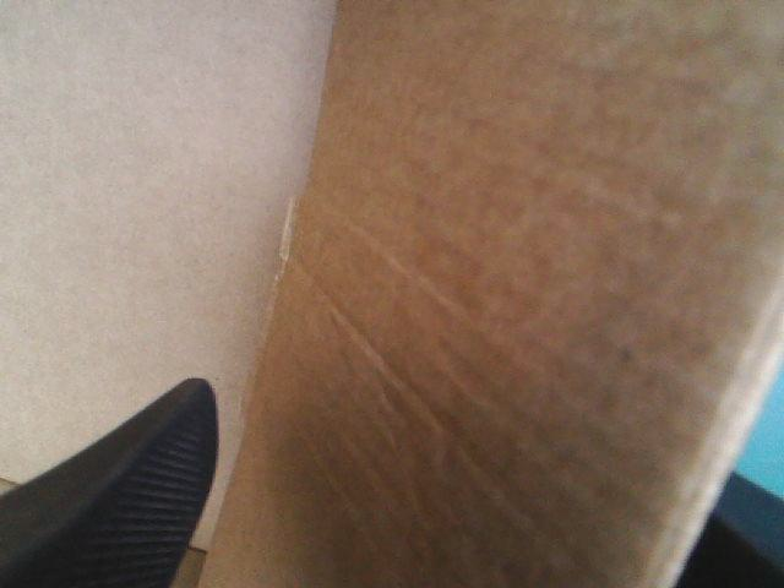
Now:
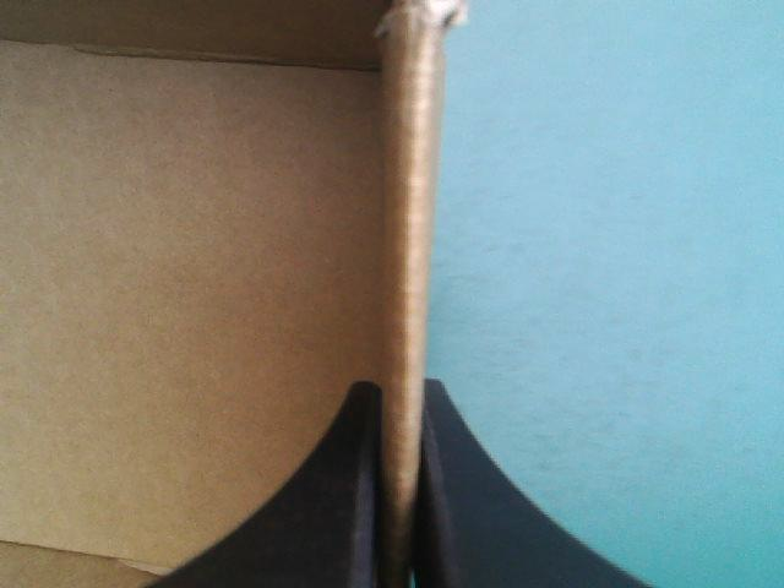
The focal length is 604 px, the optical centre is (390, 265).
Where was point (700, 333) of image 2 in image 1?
out of view
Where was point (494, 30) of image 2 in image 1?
out of view
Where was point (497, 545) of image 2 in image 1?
on the gripper
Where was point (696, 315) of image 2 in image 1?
out of view
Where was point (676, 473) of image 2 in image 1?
out of view
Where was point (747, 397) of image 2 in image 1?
out of view
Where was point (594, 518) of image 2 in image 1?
out of view
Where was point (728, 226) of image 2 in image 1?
out of view
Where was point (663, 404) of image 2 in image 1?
out of view
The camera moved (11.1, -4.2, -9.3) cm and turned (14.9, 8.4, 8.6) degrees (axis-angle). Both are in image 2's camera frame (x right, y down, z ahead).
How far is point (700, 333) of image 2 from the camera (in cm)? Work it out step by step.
In image 1: out of view, so can't triangulate
Depth by eye ≈ 26.6 cm
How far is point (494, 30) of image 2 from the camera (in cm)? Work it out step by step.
In image 1: out of view, so can't triangulate
Depth by eye ≈ 25.8 cm
